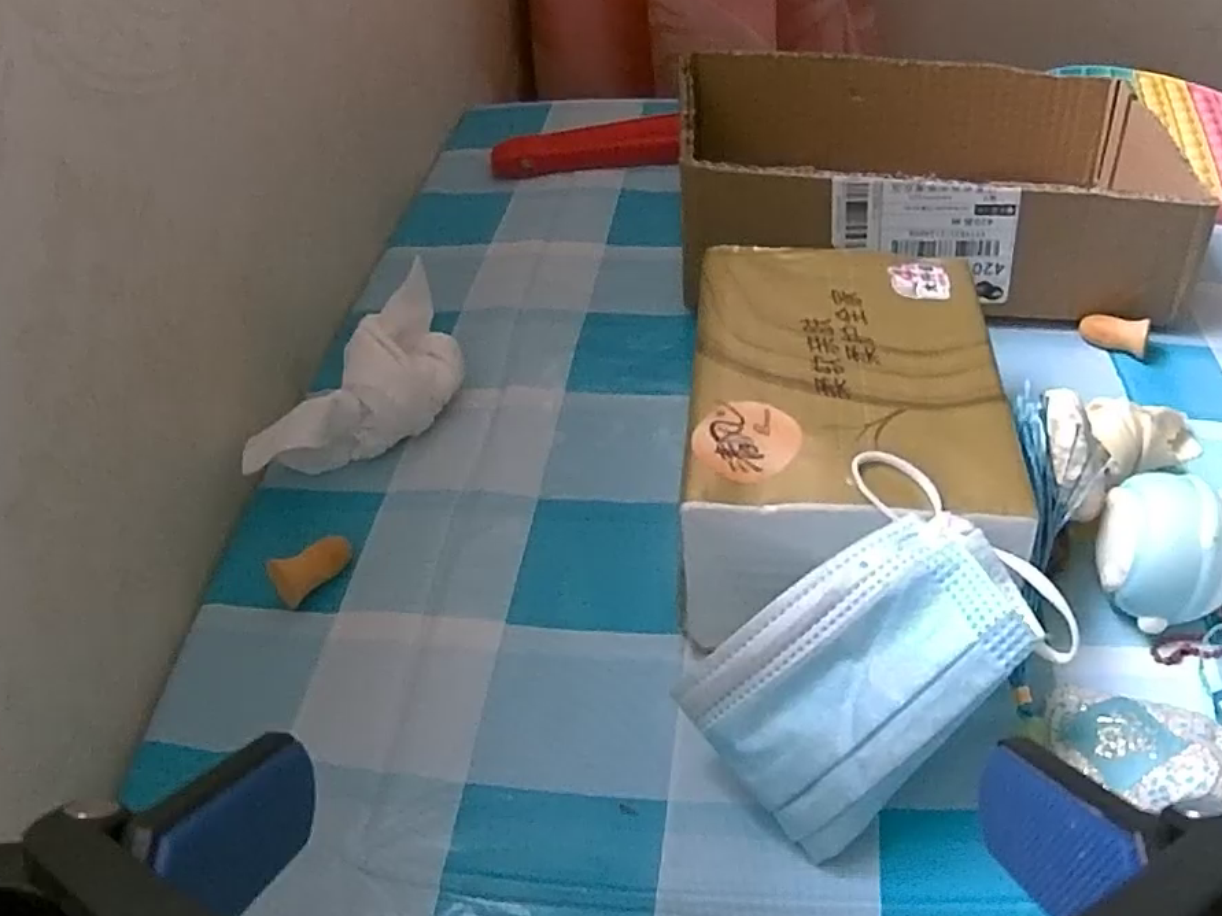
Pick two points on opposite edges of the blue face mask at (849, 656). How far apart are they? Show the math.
True span ≈ 8.4 cm
Edges: (726, 764), (985, 539)
Span in the image = √((985 − 726)² + (764 − 539)²) = 343 px
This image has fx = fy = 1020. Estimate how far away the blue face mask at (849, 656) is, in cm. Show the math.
Depth = focal length × true span / span in the image = 1020 × 8.4 / 343 = 25.0 cm
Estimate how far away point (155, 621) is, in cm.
29.9
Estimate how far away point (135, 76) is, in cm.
26.1
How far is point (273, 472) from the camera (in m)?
0.370
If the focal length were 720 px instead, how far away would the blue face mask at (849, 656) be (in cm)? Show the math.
Depth = focal length × true span / span in the image = 720 × 8.4 / 343 = 17.6 cm
